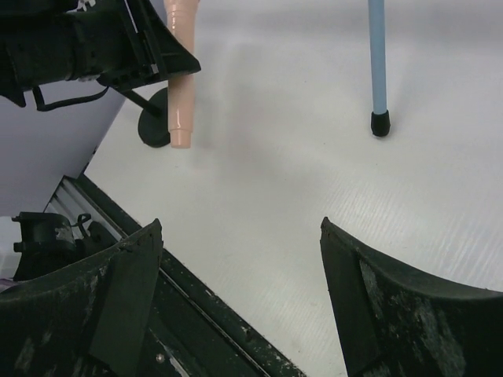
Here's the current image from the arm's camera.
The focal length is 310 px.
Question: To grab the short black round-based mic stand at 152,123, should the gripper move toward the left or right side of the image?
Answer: left

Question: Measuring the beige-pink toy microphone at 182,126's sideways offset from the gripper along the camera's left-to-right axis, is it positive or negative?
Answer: negative

